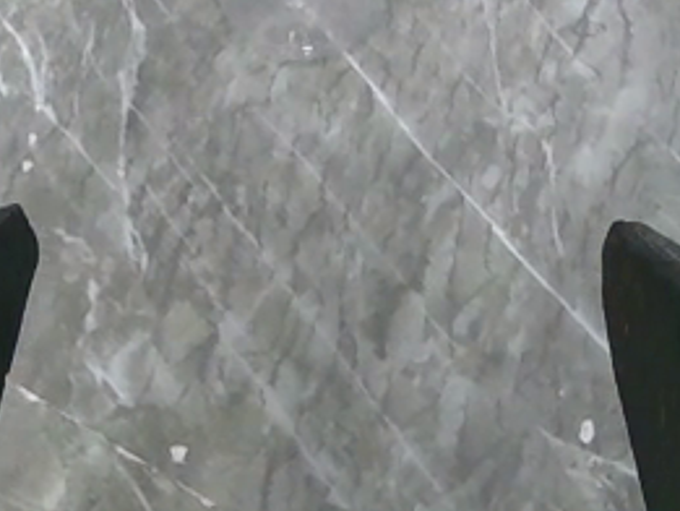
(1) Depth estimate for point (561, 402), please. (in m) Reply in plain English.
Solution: The distance from the camera to point (561, 402) is 0.371 m.
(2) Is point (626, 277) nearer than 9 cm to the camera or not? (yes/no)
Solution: No
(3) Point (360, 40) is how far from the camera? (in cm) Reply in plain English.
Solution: Point (360, 40) sits 40.4 cm from the camera.
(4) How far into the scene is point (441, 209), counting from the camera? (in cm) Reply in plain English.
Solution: The depth of point (441, 209) is 38.7 cm.
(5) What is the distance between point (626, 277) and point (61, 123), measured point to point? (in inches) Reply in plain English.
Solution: distance from point (626, 277) to point (61, 123) is roughly 11.6 in
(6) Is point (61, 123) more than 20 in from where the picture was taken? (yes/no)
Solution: No
